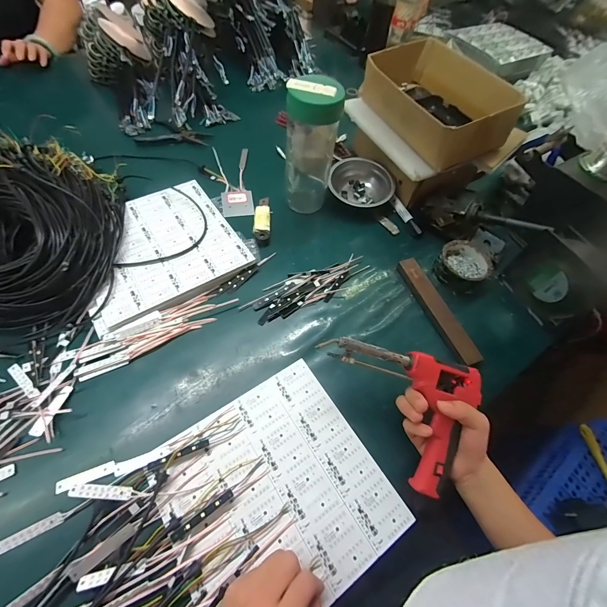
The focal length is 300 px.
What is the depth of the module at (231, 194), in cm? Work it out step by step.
Edge pixels: (243, 148), (243, 216)
Actual size parallel to the image plane ≈ 13.4 cm
Size in the image = 216 - 148 = 68 px
Distance from the camera = focal length * actual size / size in the image = 300 * 13.4 / 68 = 59.1 cm
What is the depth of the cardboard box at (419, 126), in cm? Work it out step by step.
Edge pixels: (386, 48), (492, 151)
Actual size parallel to the image plane ≈ 27.2 cm
Size in the image = sqrt((492 - 386)^2 + (151 - 48)^2) = 148 px
Distance from the camera = focal length * actual size / size in the image = 300 * 27.2 / 148 = 55.1 cm
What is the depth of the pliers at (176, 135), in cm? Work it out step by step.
Edge pixels: (132, 136), (209, 138)
Actual size parallel to the image plane ≈ 16.6 cm
Size in the image = sqrt((209 - 132)^2 + (138 - 136)^2) = 77 px
Distance from the camera = focal length * actual size / size in the image = 300 * 16.6 / 77 = 64.7 cm
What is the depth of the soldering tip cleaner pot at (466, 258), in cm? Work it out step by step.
Edge pixels: (441, 260), (491, 261)
Actual size parallel to the image plane ≈ 8.7 cm
Size in the image = sqrt((491 - 441)^2 + (261 - 260)^2) = 50 px
Distance from the camera = focal length * actual size / size in the image = 300 * 8.7 / 50 = 52.2 cm
